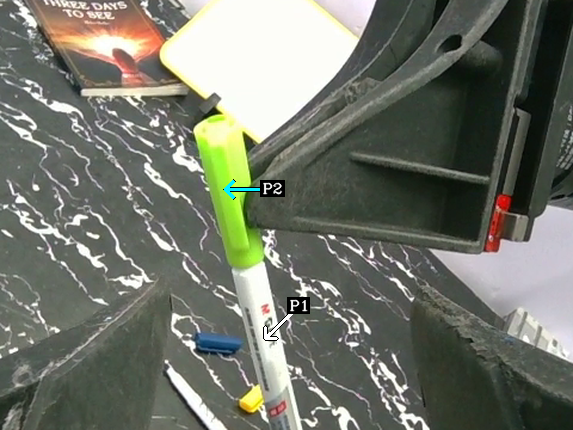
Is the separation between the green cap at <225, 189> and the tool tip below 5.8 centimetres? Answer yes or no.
Yes.
